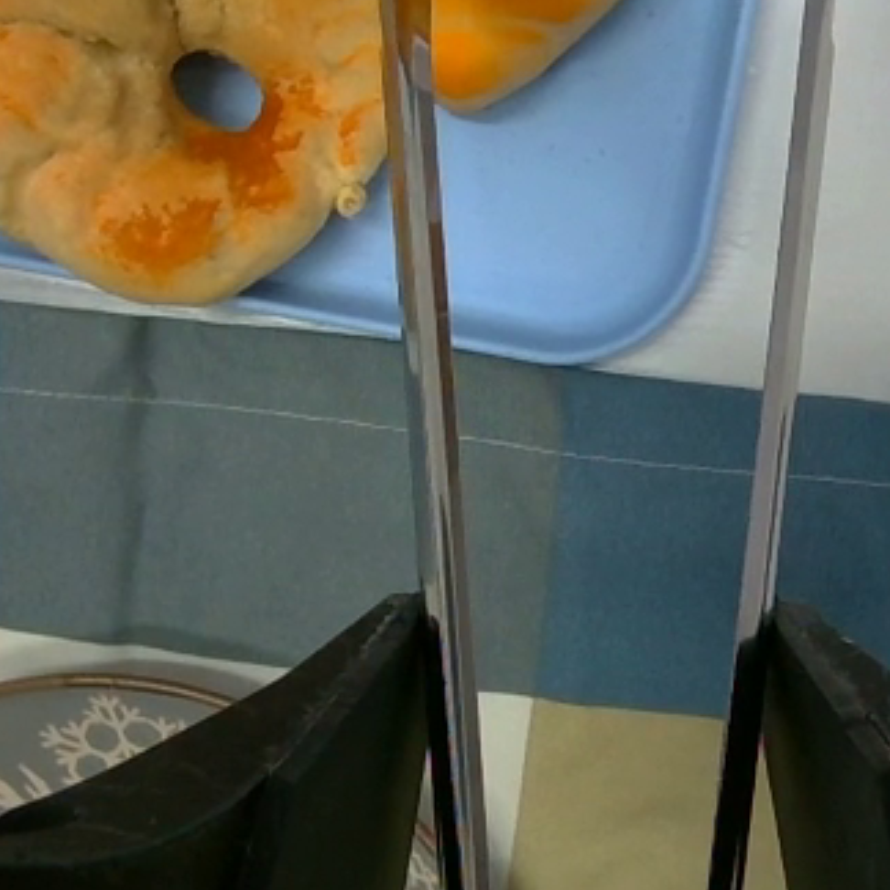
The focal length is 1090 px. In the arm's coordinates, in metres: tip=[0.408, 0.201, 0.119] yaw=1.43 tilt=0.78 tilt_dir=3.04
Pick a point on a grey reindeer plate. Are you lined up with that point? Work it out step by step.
Grey reindeer plate: pixel (6, 745)
Where the gripper would land if it went straight down: (616, 520)
Gap right in the picture ≈ -0.147 m
Gap up in the picture ≈ -0.054 m
Picture right, in the arm's axes = (cos(yaw), sin(yaw)) = (cos(1.43), sin(1.43)) = (0.140, 0.990)
Picture up, in the arm's axes = (-sin(yaw), cos(yaw)) = (-0.990, 0.140)
Move = gap right · picture right + gap up · picture up = -0.147 · (0.140, 0.990) + (-0.054) · (-0.990, 0.140) = (0.033, -0.153) m
Goal = tip + move = (0.408, 0.201) + (0.033, -0.153) = (0.441, 0.048) m
Distance to move = √(0.033² + (-0.153)²) = 0.157 m
Lined up (within 0.02 m)? 0.157 ≥ 0.02, so no
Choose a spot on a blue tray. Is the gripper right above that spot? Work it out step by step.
Blue tray: pixel (586, 185)
Where the gripper would land if it went straight down: (616, 520)
Gap right in the picture ≈ -0.007 m
Gap up in the picture ≈ 0.079 m
Picture right, in the arm's axes = (cos(yaw), sin(yaw)) = (cos(1.43), sin(1.43)) = (0.140, 0.990)
Picture up, in the arm's axes = (-sin(yaw), cos(yaw)) = (-0.990, 0.140)
Move = gap right · picture right + gap up · picture up = -0.007 · (0.140, 0.990) + 0.079 · (-0.990, 0.140) = (-0.079, 0.004) m
Goal = tip + move = (0.408, 0.201) + (-0.079, 0.004) = (0.329, 0.205) m
Distance to move = √((-0.079)² + 0.004²) = 0.079 m
Lined up (within 0.02 m)? 0.079 ≥ 0.02, so no
